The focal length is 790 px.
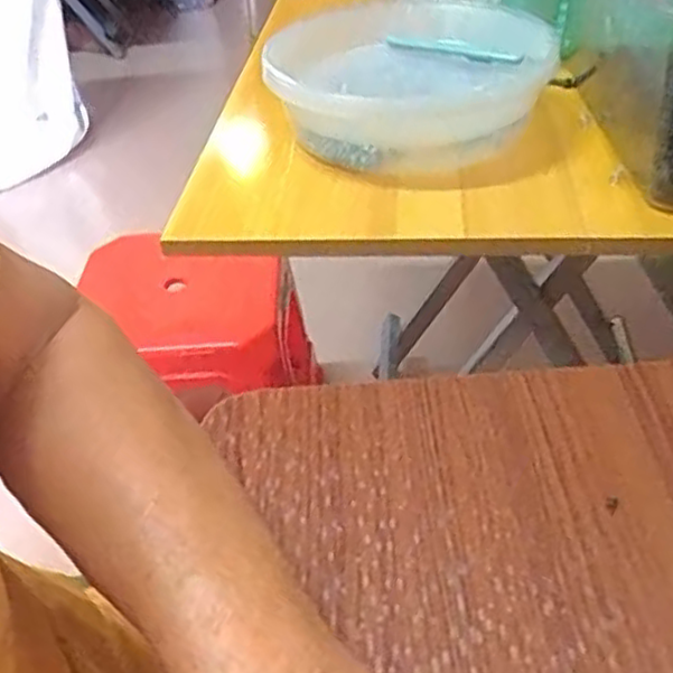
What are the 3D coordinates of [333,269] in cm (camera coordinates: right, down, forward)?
(-0.6, -12.2, 141.9)

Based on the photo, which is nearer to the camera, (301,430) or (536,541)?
(536,541)

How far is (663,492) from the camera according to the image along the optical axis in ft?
1.048

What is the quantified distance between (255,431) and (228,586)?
0.445 feet

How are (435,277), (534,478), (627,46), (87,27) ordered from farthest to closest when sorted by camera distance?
(87,27) → (435,277) → (627,46) → (534,478)

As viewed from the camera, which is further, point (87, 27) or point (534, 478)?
point (87, 27)

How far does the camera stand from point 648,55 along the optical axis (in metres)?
0.635

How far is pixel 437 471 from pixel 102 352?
145 millimetres

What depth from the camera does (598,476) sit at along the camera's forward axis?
32.6 centimetres

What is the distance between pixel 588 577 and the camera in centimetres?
29.4

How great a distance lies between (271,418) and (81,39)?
2142mm

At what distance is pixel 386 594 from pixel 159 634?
10.1cm

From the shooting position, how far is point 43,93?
165.6 cm

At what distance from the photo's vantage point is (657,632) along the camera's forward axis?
0.277 m

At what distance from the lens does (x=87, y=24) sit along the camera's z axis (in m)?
2.127

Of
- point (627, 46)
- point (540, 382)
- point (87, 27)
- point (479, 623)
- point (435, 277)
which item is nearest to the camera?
point (479, 623)

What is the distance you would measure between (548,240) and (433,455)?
241 mm

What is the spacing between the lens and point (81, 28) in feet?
7.070

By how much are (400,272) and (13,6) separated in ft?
3.212

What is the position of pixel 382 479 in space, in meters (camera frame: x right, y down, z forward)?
(0.019, 0.060, 0.334)

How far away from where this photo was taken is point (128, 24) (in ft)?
7.805

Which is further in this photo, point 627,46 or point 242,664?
point 627,46

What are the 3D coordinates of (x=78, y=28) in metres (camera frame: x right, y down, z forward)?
(-0.715, -0.855, 2.151)
